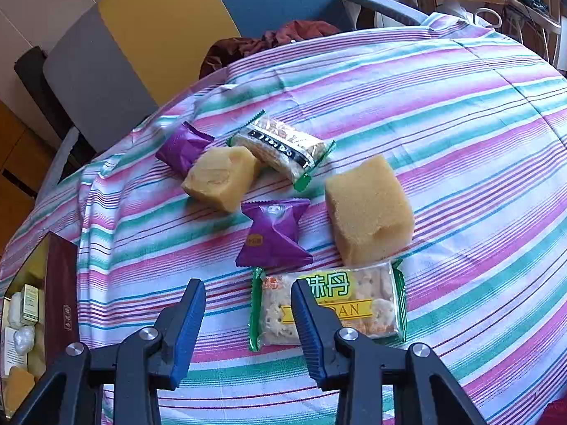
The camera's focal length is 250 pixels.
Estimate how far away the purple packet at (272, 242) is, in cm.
18.9
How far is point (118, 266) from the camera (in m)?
0.267
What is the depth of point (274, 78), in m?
0.312
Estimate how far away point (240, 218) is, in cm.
23.8
